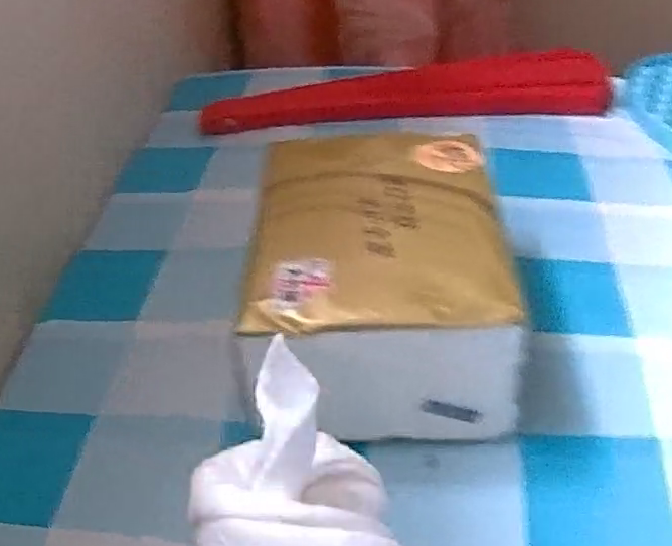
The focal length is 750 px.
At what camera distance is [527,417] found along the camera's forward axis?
0.278 metres

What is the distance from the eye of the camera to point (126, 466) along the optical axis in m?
0.269

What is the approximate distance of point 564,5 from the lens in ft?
3.744

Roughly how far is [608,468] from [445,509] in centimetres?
6.4

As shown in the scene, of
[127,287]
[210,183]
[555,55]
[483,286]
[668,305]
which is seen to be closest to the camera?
[483,286]

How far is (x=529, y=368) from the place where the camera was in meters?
0.300

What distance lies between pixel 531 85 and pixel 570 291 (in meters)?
0.204

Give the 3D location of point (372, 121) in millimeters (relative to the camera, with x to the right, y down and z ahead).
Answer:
(24, -100, 488)

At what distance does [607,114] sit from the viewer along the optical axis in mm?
494

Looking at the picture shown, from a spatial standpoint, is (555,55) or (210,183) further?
(555,55)

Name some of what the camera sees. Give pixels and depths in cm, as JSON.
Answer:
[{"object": "knotted white cloth", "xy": [296, 522], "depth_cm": 13.2}]

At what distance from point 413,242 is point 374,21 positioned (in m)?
0.395

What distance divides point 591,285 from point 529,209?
0.227 ft

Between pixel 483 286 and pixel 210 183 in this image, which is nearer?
pixel 483 286

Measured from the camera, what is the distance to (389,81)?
0.501 metres

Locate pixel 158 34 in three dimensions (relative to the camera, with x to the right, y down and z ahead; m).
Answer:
(-0.126, -0.175, 0.515)

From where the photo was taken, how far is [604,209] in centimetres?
39.6

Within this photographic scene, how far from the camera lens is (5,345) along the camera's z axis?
1.055 ft
